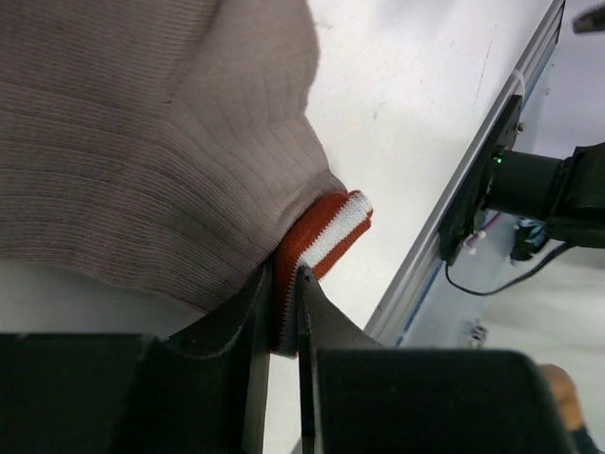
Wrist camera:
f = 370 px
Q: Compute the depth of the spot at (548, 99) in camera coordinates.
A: Its depth is about 23.2 in.
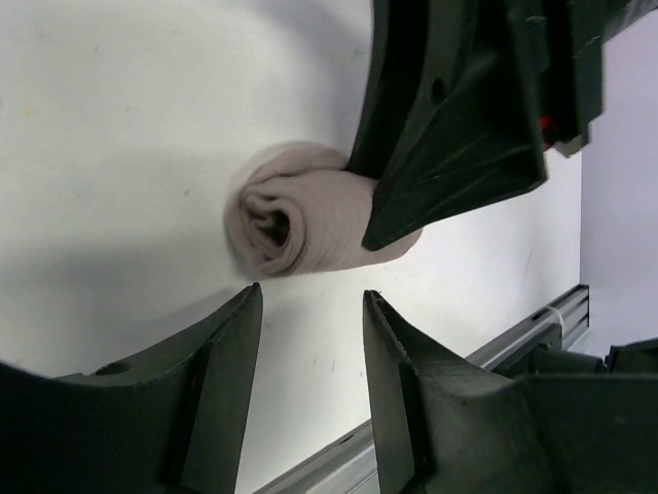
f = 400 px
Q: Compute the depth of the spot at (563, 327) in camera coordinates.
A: Its depth is about 21.8 in.
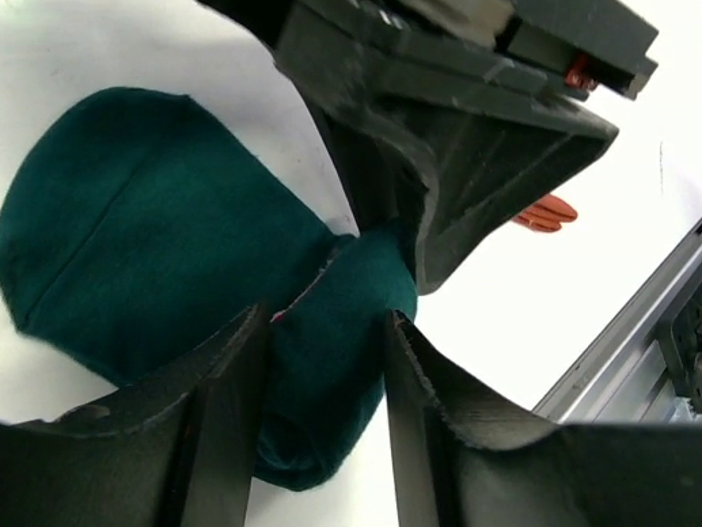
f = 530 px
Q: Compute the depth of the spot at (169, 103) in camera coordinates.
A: Its depth is about 6.5 in.
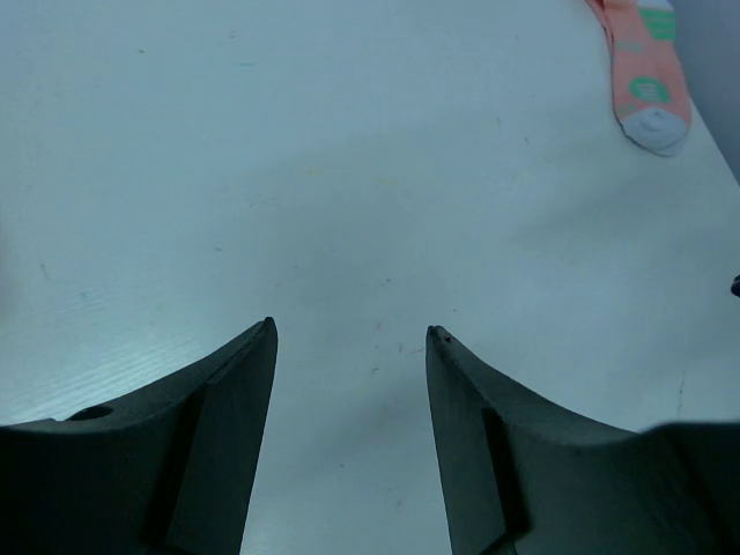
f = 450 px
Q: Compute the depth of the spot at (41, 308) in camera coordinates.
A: Its depth is about 13.0 in.
